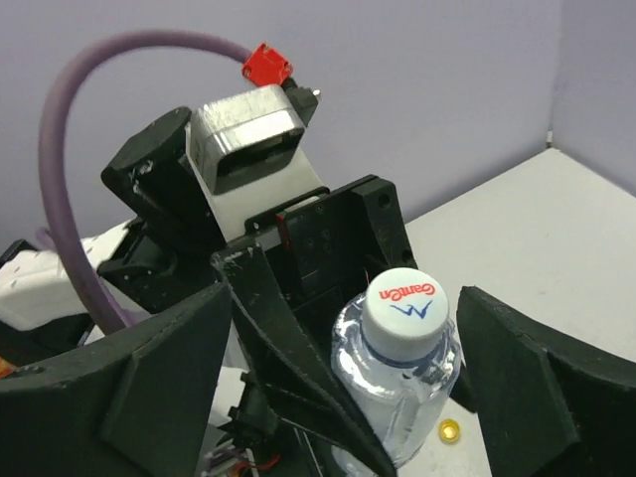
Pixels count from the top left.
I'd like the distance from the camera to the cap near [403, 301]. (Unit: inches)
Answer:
6.1 in
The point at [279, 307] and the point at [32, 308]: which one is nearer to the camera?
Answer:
The point at [279, 307]
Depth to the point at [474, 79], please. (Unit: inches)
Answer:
30.1 in
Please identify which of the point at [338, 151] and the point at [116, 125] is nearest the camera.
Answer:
The point at [116, 125]
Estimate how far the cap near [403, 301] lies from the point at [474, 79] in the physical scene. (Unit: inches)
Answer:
28.8 in
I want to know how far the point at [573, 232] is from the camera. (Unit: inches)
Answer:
30.0 in
